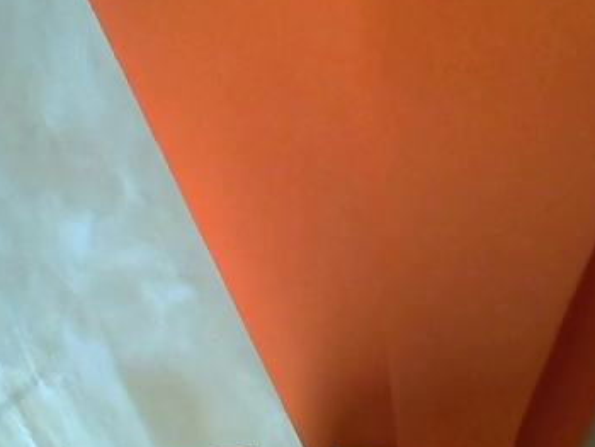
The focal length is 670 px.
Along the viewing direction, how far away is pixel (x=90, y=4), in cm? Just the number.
11.4
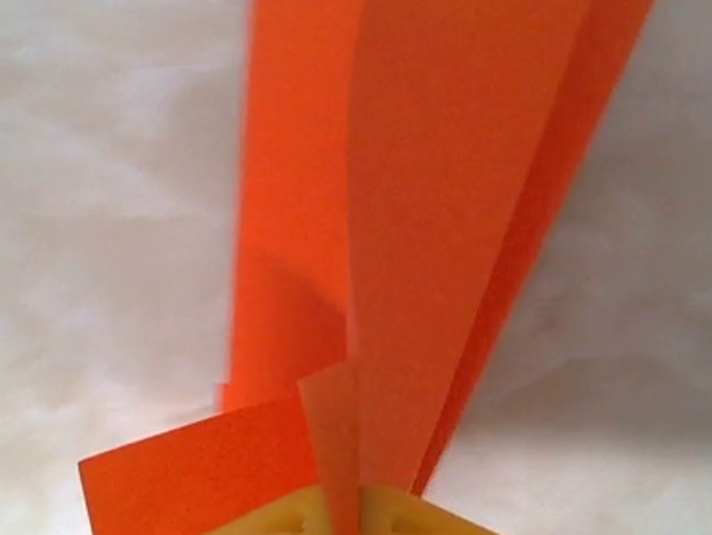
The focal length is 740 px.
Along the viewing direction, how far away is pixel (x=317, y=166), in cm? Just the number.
13.2
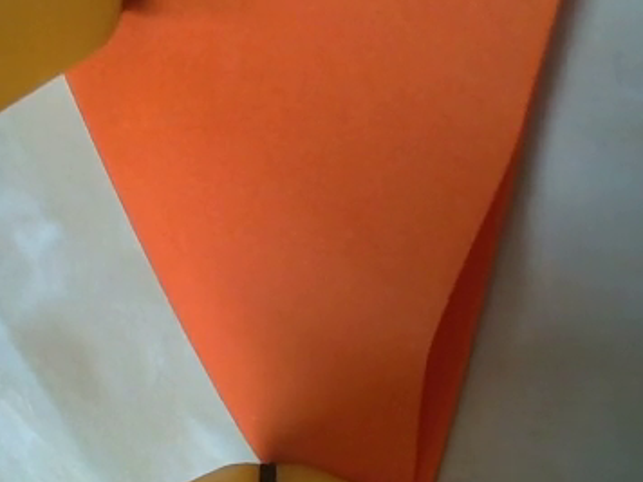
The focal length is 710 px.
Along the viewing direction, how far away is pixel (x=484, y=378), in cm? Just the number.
7.1
